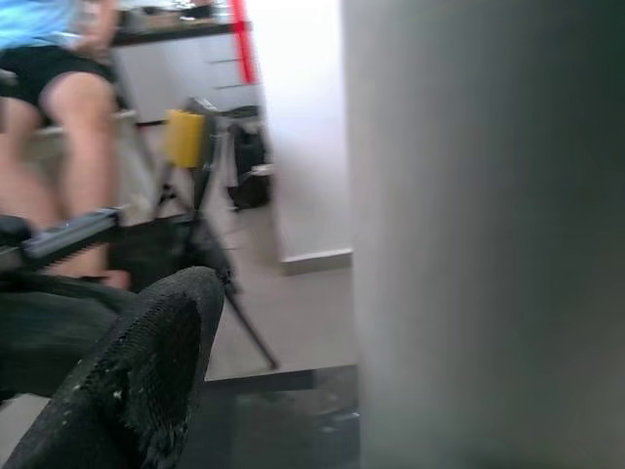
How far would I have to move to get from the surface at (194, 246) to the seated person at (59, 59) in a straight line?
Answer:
22.7 inches
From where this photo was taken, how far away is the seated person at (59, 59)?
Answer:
37.4 inches
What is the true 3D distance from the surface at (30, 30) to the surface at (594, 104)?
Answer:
51.6 inches
